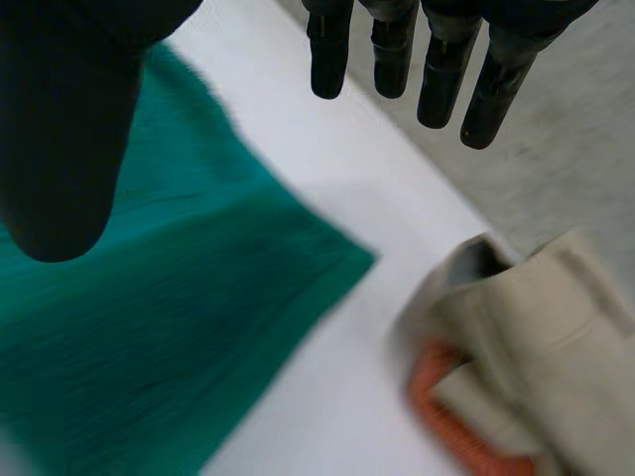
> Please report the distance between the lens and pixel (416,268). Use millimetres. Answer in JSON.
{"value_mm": 359}
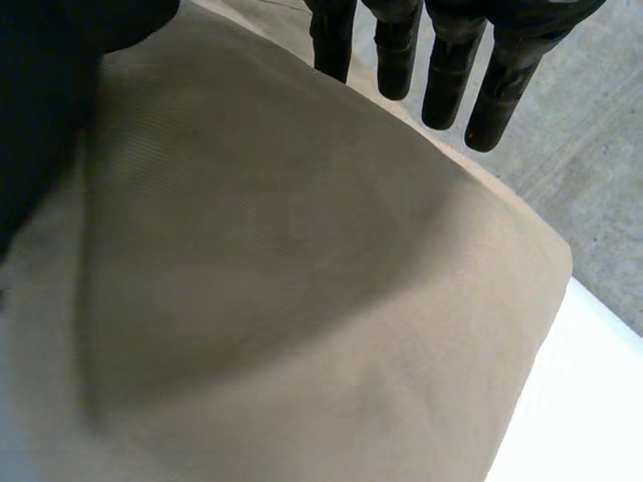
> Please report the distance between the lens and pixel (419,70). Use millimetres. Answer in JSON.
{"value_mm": 694}
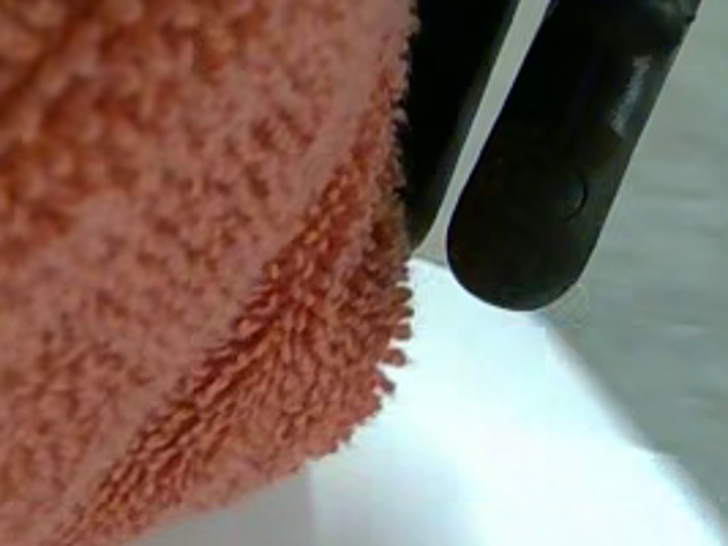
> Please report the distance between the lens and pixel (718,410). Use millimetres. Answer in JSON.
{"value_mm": 538}
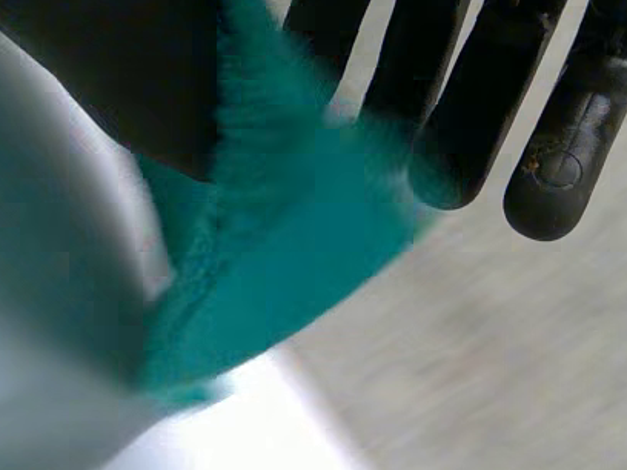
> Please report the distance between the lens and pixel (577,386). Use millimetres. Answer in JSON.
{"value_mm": 498}
